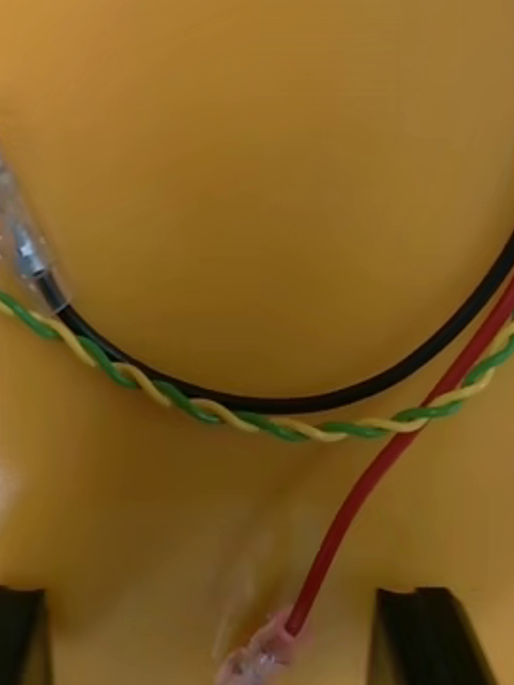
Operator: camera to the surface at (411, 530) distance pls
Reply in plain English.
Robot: The surface at (411, 530) sits about 10.6 centimeters away.
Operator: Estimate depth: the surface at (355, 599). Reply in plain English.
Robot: Somewhere near 11.1 centimeters.
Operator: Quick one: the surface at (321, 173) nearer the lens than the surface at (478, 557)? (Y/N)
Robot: Y
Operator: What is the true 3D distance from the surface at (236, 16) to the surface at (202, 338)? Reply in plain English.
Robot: Best guess: 3.7 centimeters.
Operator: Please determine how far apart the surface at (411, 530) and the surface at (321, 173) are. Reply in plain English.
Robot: My estimate is 5.1 centimeters.
